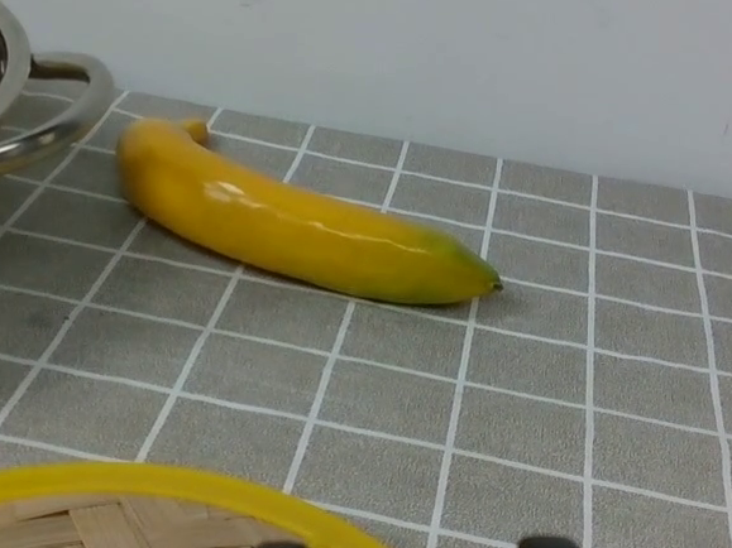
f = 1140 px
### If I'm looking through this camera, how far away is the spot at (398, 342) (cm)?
37.7

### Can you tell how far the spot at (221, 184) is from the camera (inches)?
15.8

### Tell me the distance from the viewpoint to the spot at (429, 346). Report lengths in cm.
37.8

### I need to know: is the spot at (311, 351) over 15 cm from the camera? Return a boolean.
True

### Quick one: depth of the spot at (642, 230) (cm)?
47.5

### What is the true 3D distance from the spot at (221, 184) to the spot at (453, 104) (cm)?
15.1

